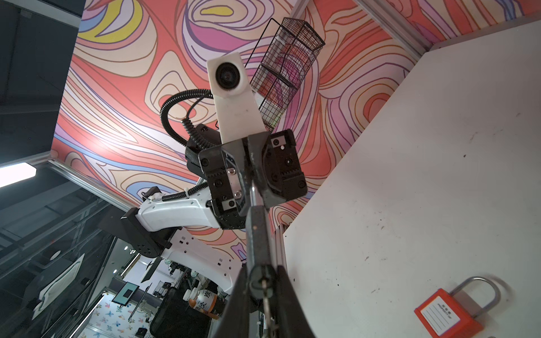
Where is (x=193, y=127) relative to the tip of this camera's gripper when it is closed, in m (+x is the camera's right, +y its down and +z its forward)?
(-0.074, -0.094, 0.121)

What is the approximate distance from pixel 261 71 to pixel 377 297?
0.597 metres

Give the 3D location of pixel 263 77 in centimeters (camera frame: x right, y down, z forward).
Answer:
(1.3, -27.2, 60.7)

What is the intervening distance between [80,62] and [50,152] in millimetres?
378

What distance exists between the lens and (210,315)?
81.0 centimetres

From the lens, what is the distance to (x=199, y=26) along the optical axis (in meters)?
0.599

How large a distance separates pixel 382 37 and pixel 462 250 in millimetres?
608

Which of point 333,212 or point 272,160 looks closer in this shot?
point 272,160

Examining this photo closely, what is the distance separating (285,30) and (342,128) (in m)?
0.355

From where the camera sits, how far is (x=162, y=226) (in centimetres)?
36.8

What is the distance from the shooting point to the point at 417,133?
41.9 cm

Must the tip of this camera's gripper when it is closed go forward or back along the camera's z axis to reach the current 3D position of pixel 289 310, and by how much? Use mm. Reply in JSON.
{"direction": "back", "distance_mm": 29}

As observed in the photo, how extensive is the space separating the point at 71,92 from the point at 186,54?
0.437 metres

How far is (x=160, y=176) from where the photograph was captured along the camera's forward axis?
30.22 inches

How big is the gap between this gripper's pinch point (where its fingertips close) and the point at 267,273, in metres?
0.025

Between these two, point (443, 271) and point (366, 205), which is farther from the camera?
point (366, 205)

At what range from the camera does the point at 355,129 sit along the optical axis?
26.90 inches

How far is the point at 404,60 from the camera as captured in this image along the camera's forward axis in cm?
61.0

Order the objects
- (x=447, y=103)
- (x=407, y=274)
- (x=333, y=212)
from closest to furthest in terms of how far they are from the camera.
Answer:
(x=407, y=274), (x=447, y=103), (x=333, y=212)

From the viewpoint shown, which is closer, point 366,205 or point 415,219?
point 415,219

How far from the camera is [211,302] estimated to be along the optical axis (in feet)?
2.627

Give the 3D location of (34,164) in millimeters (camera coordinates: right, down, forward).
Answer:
(-848, -14, 713)

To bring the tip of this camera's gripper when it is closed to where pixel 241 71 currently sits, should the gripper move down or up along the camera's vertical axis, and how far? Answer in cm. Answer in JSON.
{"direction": "up", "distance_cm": 13.2}

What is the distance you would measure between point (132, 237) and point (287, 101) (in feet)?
1.651

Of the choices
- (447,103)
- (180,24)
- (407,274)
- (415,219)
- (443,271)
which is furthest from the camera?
(180,24)

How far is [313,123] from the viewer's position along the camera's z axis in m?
0.684

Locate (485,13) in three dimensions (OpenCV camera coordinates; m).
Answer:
(0.485, -0.311, 0.409)
